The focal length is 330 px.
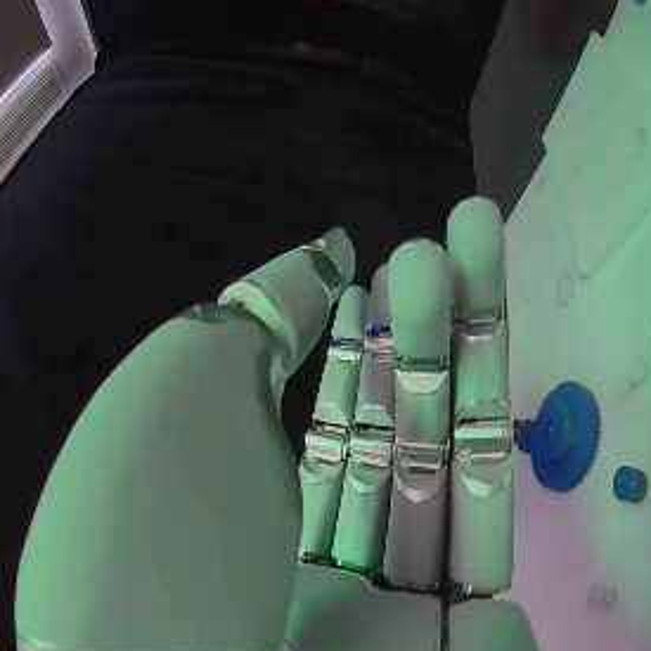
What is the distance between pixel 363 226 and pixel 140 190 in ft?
1.948

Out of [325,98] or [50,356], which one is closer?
[50,356]

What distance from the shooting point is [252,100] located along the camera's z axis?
0.941m

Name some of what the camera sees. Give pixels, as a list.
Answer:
- gear (564, 439)

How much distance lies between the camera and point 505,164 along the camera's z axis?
1.384ft

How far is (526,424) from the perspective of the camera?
0.239 m

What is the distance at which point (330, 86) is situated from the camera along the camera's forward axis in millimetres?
1000

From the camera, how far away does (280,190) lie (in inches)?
30.72

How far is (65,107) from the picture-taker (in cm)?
100.8

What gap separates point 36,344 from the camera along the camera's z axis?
0.576 m

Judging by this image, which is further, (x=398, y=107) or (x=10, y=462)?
(x=398, y=107)

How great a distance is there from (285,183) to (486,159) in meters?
0.478

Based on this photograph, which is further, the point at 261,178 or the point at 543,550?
the point at 261,178

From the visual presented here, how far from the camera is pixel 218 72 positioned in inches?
40.13

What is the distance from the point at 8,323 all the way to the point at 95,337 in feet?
1.122

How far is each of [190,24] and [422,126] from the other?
95.4 centimetres

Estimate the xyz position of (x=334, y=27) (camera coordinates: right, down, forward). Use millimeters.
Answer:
(66, -853, 998)

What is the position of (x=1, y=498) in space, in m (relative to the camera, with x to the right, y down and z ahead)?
(-0.704, 0.288, 0.425)
